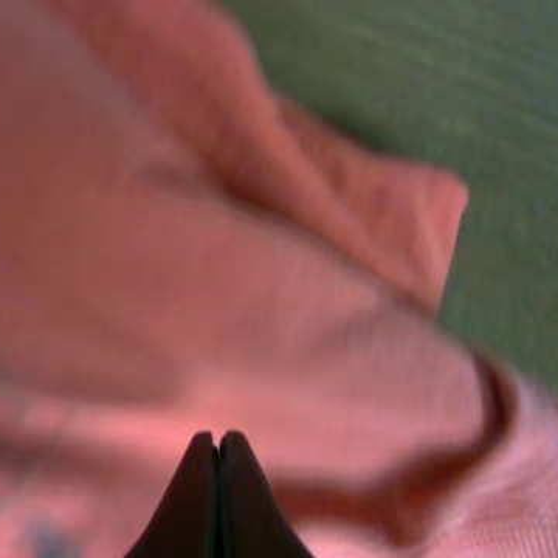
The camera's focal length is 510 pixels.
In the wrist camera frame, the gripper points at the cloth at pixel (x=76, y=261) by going up.
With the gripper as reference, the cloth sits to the left.
